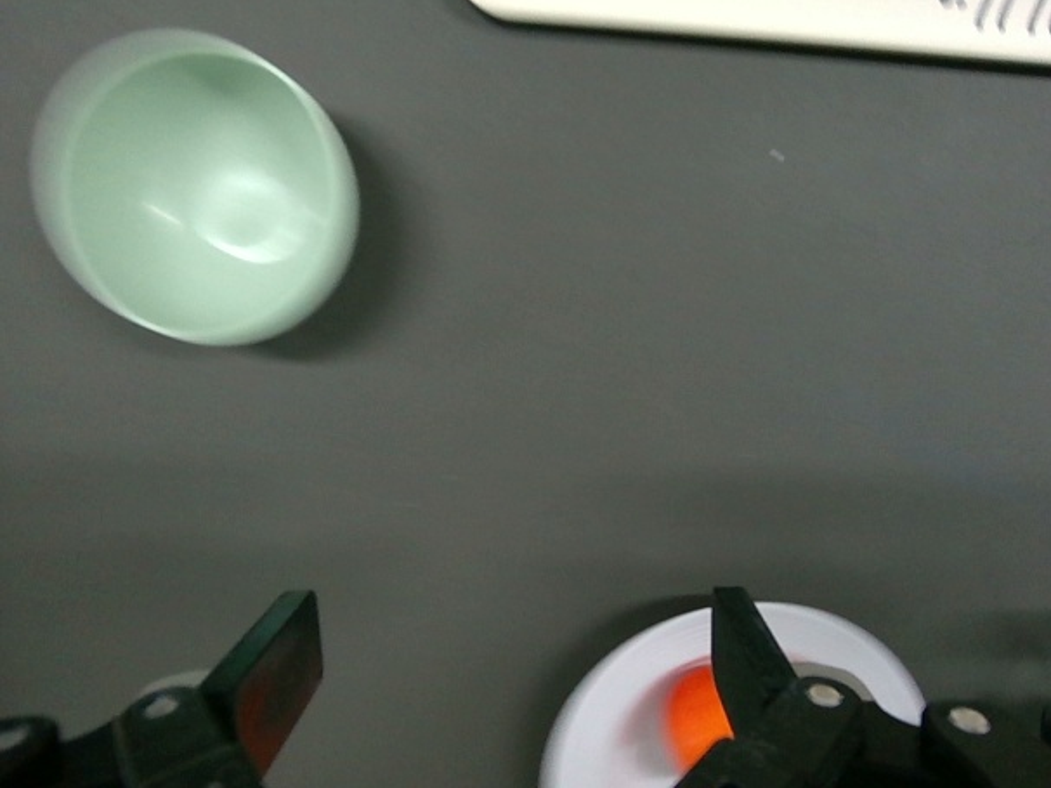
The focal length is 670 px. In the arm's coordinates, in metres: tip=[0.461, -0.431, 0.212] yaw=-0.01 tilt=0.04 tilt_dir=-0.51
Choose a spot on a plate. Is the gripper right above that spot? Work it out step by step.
Plate: pixel (607, 735)
Spot straight below the gripper: (528, 446)
Gap right in the image ≈ 0.043 m
Gap up in the image ≈ -0.169 m
Image right, in the arm's axes = (cos(yaw), sin(yaw)) = (cos(-0.01), sin(-0.01)) = (1.000, -0.010)
Image up, in the arm's axes = (-sin(yaw), cos(yaw)) = (0.010, 1.000)
Move = gap right × image right + gap up × image up = 0.043 × (1.000, -0.010) + (-0.169) × (0.010, 1.000) = (0.041, -0.169) m
Target = tip + move = (0.461, -0.431) + (0.041, -0.169) = (0.502, -0.600) m
Distance to move = √(0.041² + (-0.169)²) = 0.174 m
Lined up (within 0.02 m)? 0.174 ≥ 0.02, so no
